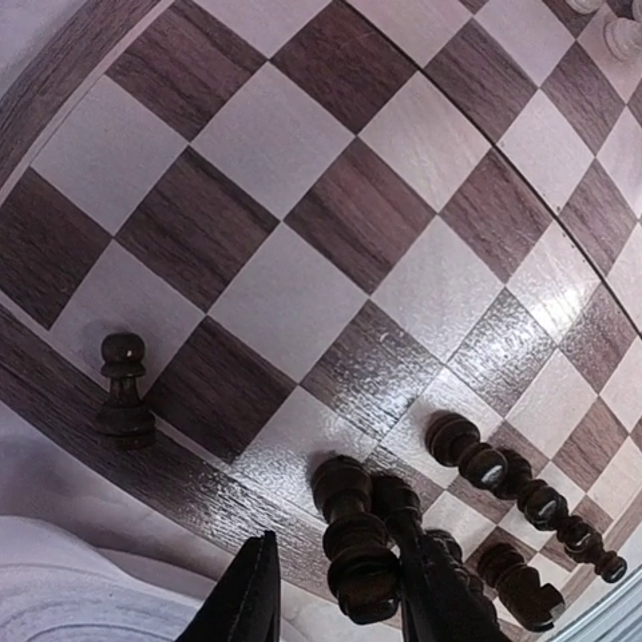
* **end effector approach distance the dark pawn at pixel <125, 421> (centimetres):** 2
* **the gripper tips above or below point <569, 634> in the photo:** above
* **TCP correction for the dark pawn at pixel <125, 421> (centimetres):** 5 to the left; 2 up
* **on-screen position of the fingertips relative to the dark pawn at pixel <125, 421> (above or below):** below
